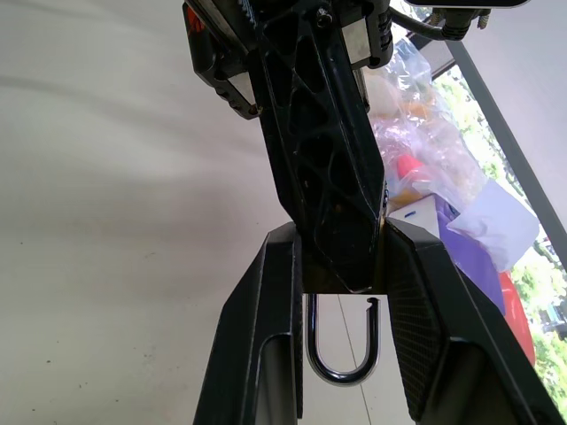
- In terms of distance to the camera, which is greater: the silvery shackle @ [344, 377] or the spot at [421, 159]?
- The spot at [421, 159]
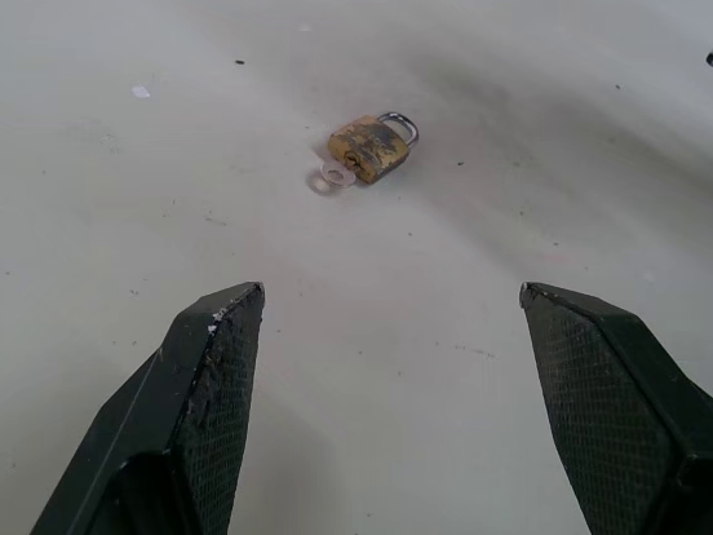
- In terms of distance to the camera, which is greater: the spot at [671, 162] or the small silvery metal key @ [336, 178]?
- The spot at [671, 162]
